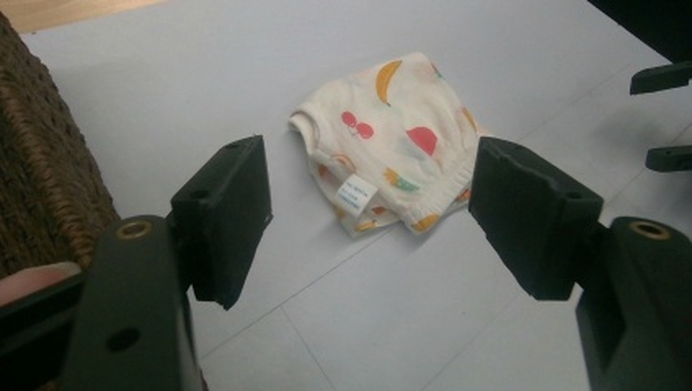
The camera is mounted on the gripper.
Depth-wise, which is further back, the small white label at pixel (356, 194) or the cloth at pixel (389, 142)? The cloth.
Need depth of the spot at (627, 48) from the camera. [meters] About 0.44 m.
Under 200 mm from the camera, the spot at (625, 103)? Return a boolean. False
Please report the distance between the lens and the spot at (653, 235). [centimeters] About 7 cm.
